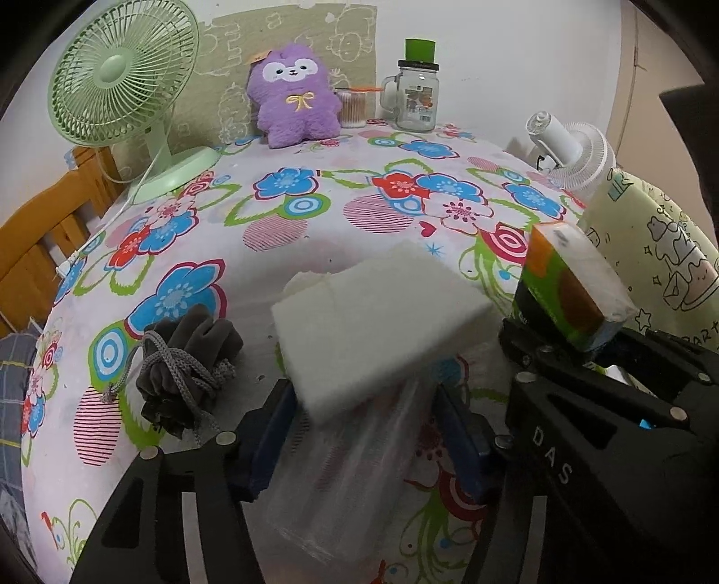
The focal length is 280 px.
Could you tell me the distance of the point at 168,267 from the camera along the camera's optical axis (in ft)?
0.613

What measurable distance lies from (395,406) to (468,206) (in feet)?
0.670

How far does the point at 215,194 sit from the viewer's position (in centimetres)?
26.7

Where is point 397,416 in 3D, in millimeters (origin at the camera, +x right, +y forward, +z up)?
(15, 115, -45)

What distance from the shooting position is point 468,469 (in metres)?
0.068

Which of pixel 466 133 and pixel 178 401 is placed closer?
pixel 178 401

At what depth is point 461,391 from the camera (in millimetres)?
126

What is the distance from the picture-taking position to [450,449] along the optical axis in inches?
3.46

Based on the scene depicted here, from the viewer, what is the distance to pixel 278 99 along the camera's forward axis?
12.36 inches

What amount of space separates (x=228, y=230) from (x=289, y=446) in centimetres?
18.9

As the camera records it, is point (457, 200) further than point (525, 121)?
No

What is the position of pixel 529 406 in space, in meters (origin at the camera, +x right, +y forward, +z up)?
(0.047, 0.064, -0.026)

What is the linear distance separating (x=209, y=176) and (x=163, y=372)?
33.4cm

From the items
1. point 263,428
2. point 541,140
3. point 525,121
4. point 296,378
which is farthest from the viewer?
point 525,121

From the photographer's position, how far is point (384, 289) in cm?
12.1

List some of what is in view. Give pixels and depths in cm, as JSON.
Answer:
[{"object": "flowered tablecloth", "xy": [315, 216], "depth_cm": 22.1}]

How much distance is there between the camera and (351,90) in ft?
1.206

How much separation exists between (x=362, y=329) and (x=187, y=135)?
0.557 m
